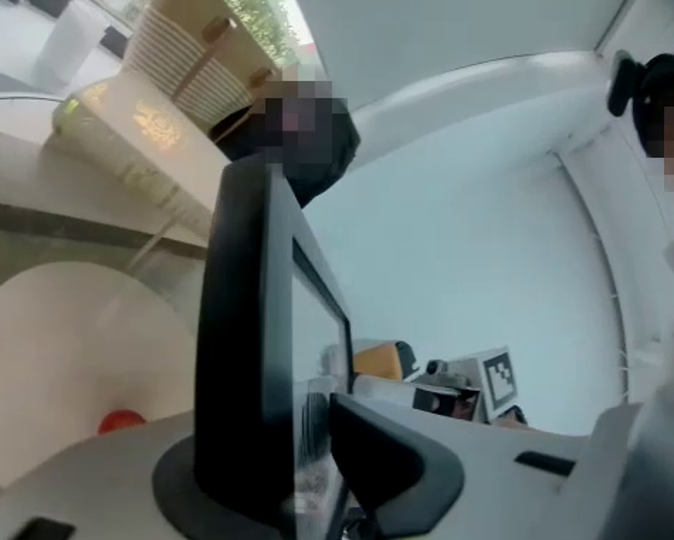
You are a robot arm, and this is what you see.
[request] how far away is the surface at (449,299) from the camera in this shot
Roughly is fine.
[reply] 1.7 m.
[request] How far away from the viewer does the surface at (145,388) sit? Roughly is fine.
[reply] 0.3 m.
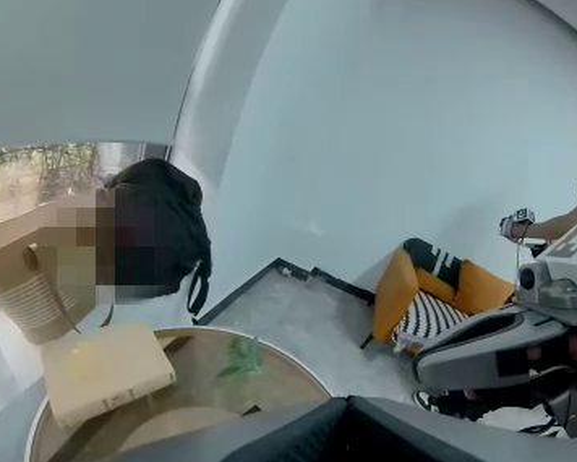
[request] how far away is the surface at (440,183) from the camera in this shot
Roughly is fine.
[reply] 1.6 m.
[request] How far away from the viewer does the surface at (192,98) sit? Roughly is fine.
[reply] 0.9 m.
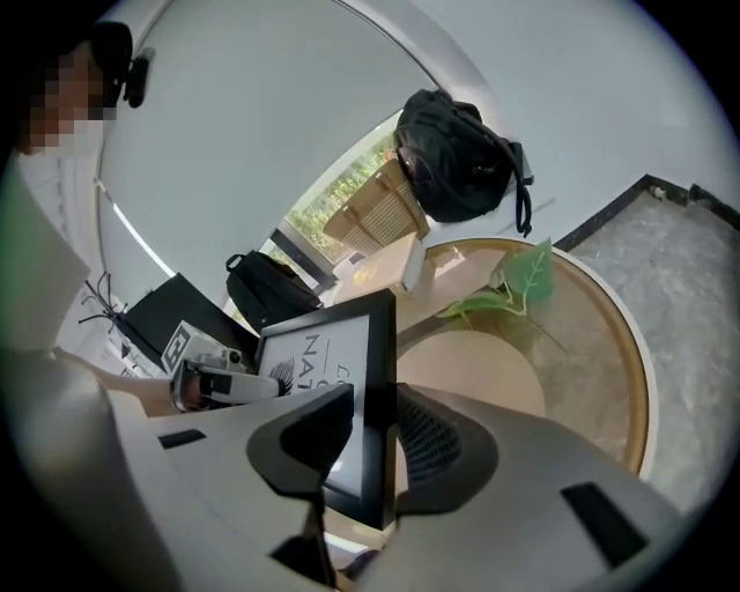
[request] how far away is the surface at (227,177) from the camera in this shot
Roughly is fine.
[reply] 0.6 m.
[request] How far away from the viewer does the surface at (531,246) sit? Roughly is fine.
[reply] 0.2 m.
